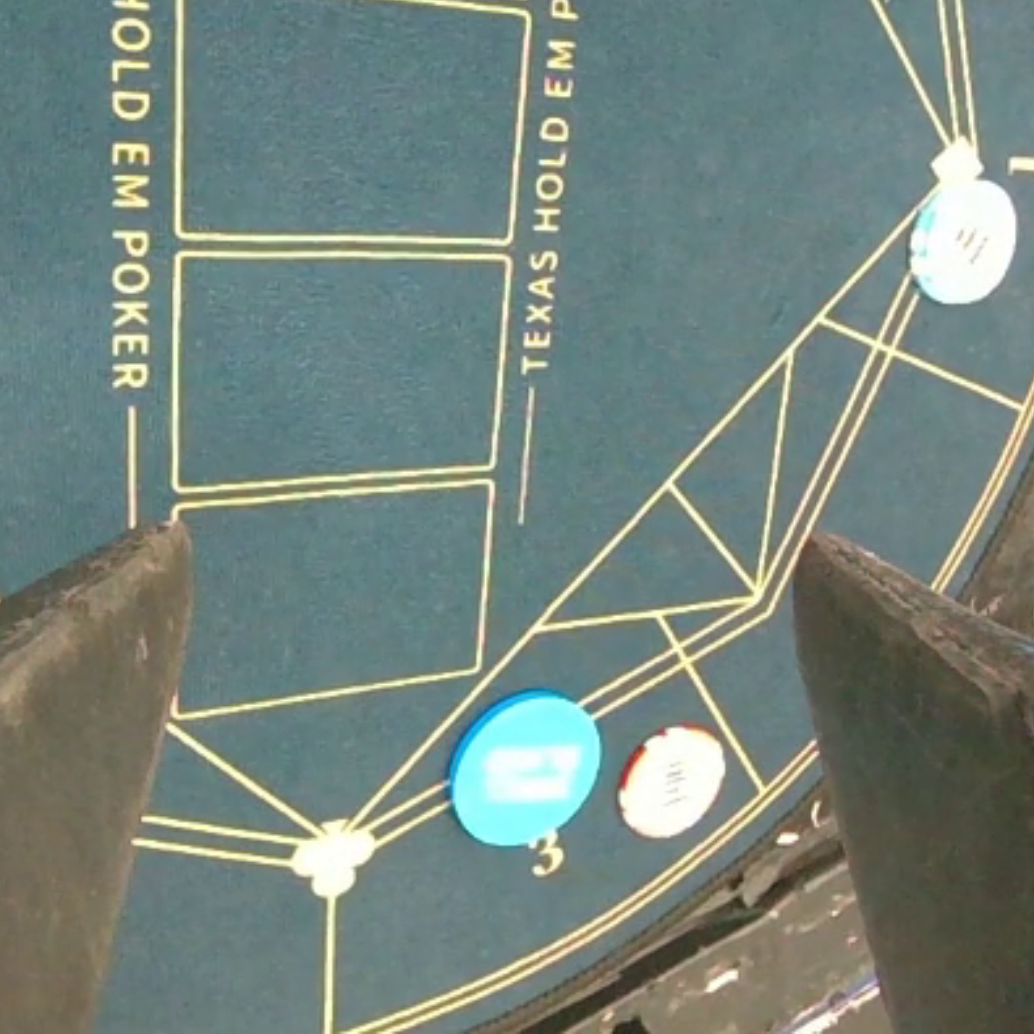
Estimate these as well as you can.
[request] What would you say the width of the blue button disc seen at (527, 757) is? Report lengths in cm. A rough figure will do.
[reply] about 5 centimetres
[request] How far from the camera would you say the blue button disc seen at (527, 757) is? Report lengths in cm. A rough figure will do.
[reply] about 35 centimetres
